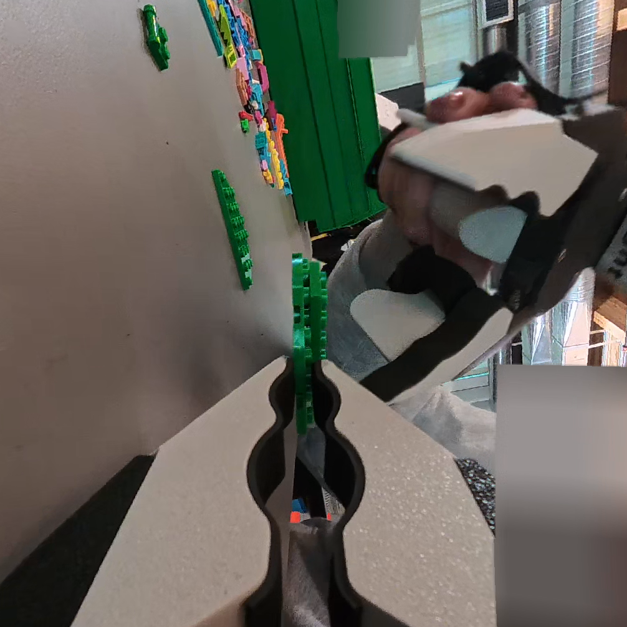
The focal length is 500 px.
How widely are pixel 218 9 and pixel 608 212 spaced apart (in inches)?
12.48

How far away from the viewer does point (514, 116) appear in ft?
0.55

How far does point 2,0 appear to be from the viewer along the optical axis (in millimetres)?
122

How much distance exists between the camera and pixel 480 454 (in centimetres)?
42.6

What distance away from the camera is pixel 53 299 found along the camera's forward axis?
108mm

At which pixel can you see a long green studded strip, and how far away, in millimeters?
[235, 228], 296 millimeters

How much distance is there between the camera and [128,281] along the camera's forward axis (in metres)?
0.15

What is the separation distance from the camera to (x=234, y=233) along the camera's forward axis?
11.37 inches

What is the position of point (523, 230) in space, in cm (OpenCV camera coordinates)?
(9.1, -3.3, 23.1)

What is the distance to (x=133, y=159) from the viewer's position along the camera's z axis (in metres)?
0.17

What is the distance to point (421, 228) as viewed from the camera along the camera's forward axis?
0.26 metres

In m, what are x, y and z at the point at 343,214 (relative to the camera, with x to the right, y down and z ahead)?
(0.040, -0.127, 0.739)

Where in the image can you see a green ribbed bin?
(316,105)
